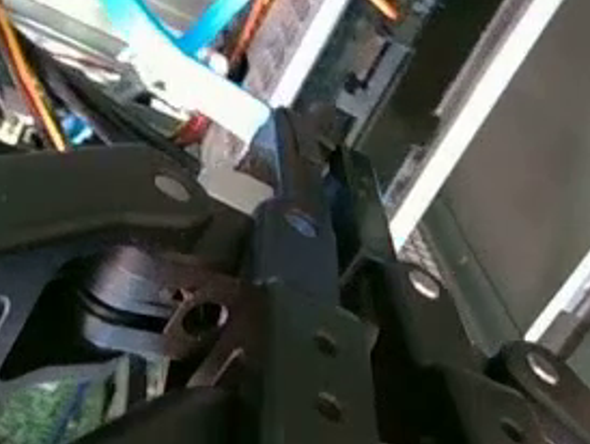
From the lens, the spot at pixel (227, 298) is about 11.2 cm away.
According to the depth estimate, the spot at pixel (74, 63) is 32.8 cm from the camera.
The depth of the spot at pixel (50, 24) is 32.3 cm.
